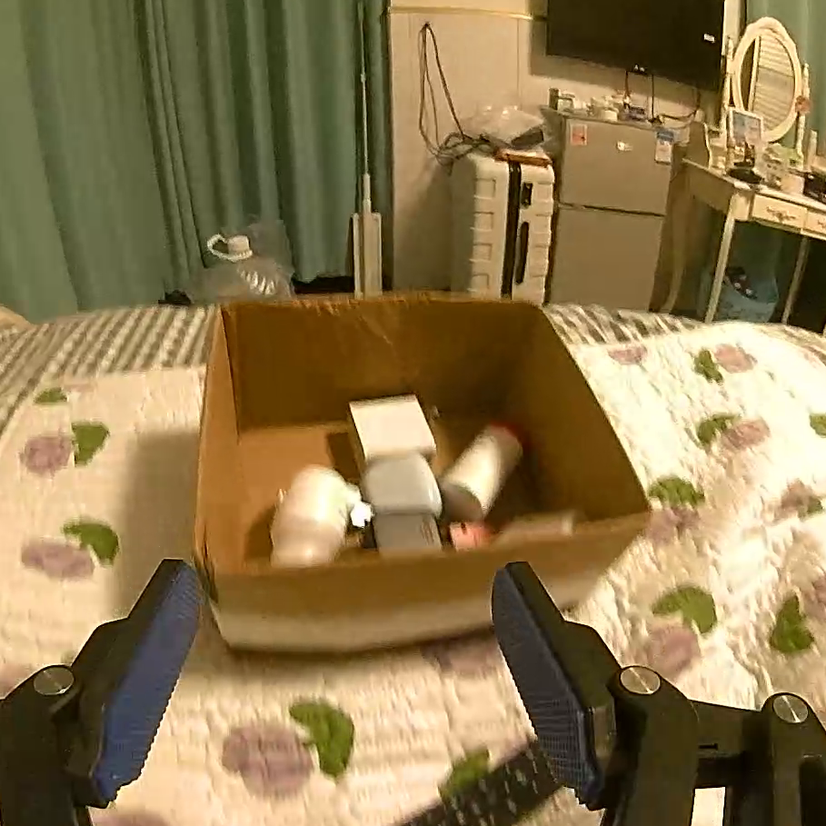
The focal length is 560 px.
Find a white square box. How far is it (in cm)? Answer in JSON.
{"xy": [389, 426], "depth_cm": 38.2}
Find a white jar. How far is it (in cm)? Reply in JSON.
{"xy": [310, 515], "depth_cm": 31.2}
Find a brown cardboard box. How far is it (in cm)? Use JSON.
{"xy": [419, 588], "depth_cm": 24.1}
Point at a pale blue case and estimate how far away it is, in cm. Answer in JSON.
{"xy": [403, 485], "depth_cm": 35.0}
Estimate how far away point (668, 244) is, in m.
1.859
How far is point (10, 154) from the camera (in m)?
1.073
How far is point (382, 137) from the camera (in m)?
1.894
